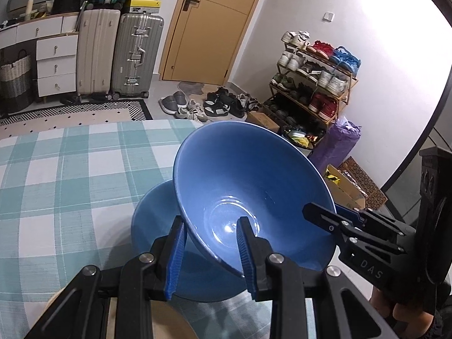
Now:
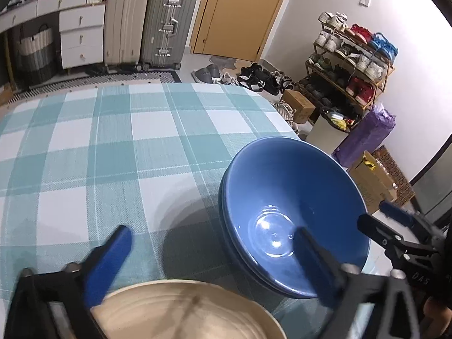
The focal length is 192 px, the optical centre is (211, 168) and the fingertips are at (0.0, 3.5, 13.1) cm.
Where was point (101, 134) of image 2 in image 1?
[65, 171]
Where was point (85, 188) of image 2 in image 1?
[53, 215]
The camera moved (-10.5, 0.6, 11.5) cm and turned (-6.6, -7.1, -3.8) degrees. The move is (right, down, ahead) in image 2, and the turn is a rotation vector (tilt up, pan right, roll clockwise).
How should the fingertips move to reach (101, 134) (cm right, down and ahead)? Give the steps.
Match in image 1: (65, 171)
Lens distortion: too large to triangulate
Depth ~ 28.7 cm
Right of the camera ~ -18.9 cm
Down from the camera ~ -5.8 cm
From the fingertips = (right, down, depth) - fingertips = (-18.9, -5.8, 28.7) - (0.0, 3.5, 13.1) = (-18.9, -9.3, 15.6) cm
If I closed now, would that point be between the fingertips? no
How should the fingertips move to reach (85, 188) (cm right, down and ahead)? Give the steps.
Match in image 1: (53, 215)
Lens distortion: too large to triangulate
Depth ~ 22.1 cm
Right of the camera ~ -17.3 cm
Down from the camera ~ 2.8 cm
From the fingertips = (right, down, depth) - fingertips = (-17.3, 2.8, 22.1) - (0.0, 3.5, 13.1) = (-17.3, -0.7, 9.0) cm
If I closed now, would that point be between the fingertips? no
